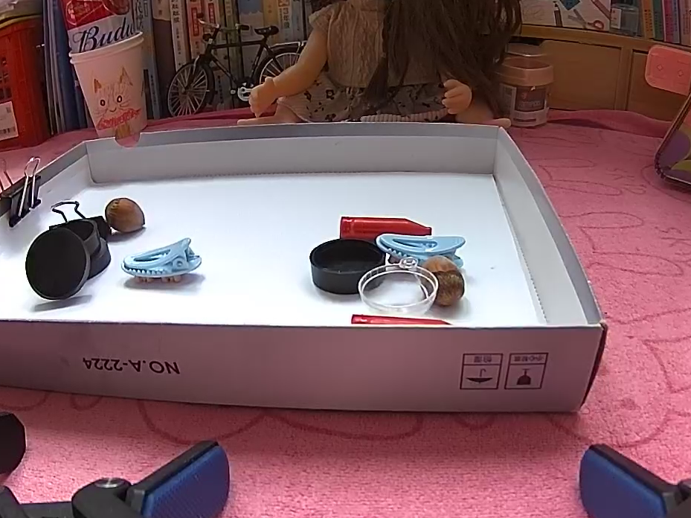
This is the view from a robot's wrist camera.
(1) Tap the brown nut @ x=451, y=283 on its side nearest the black round cap @ x=339, y=263. Does it scoot left or right as the camera sees it?
Solution: right
(2) Does nudging the brown nut @ x=451, y=283 on its right side, as the camera sees it, move it closer or farther, relative to the black round cap @ x=339, y=263?
Solution: closer
